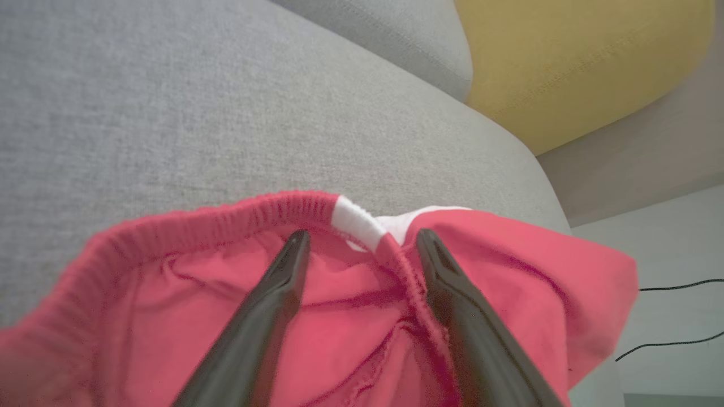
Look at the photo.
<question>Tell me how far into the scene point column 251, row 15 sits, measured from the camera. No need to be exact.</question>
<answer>Depth: 15 cm.</answer>
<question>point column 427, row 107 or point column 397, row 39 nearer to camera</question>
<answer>Point column 427, row 107 is in front.</answer>
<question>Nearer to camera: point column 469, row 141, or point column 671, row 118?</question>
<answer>Looks like point column 469, row 141.</answer>
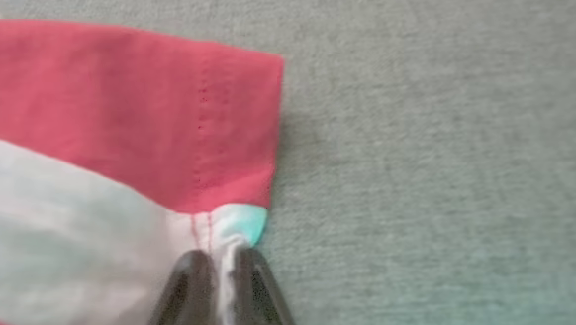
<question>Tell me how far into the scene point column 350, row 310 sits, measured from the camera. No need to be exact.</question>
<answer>Depth: 9 cm.</answer>
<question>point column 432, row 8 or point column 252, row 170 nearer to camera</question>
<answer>Point column 252, row 170 is in front.</answer>
